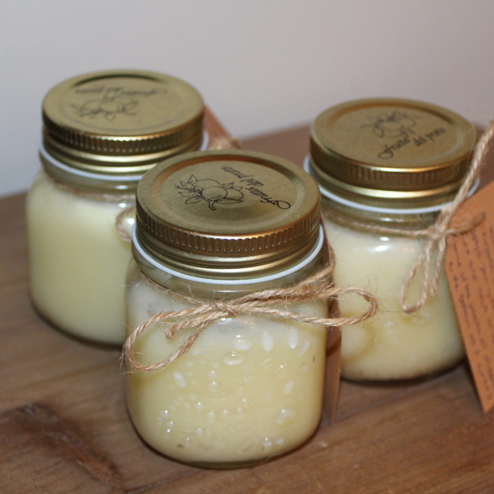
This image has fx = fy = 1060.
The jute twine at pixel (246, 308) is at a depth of 14.6 inches.
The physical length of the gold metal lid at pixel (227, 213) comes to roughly 2.6 inches.
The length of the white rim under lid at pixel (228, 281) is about 2.5 inches.
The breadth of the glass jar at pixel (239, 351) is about 2.9 inches.
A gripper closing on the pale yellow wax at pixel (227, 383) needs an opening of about 2.9 inches.
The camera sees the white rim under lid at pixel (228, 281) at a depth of 14.7 inches.
